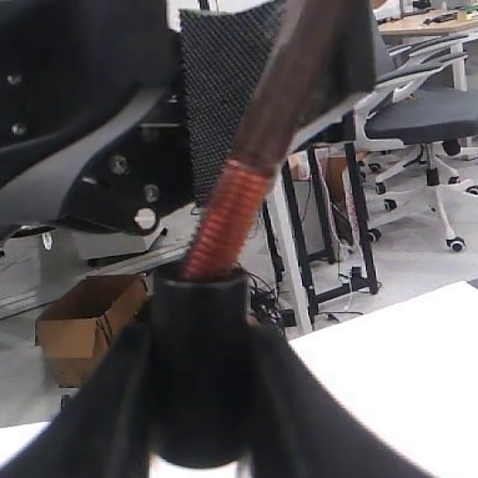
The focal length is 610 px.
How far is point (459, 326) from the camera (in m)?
0.70
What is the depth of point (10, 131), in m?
0.15
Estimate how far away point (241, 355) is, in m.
0.11
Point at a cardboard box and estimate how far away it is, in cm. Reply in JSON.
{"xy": [76, 330], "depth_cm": 199.9}
